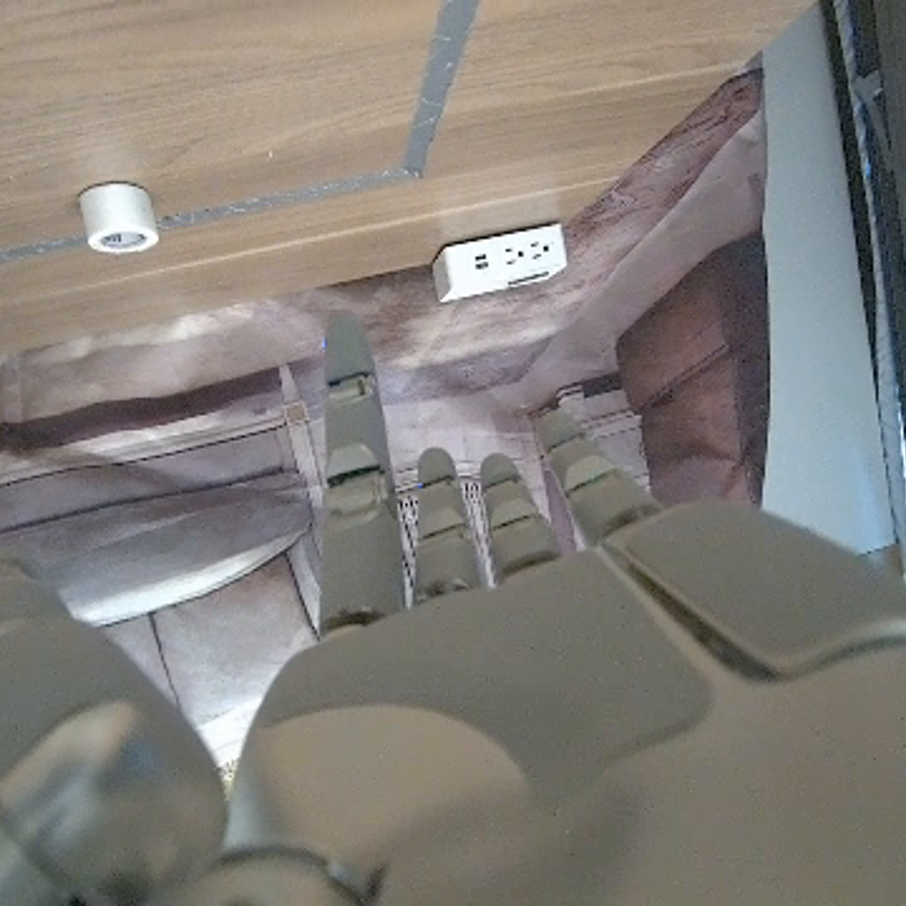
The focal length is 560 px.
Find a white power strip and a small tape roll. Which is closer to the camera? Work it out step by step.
White power strip: at (499, 262), depth ≈ 62.7 cm
Small tape roll: at (114, 205), depth ≈ 33.0 cm
Depths: 33.0 < 62.7
Closer to the camera: small tape roll
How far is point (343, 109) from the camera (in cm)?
30.7
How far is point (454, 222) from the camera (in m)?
0.549
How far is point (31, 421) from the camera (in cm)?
64.0
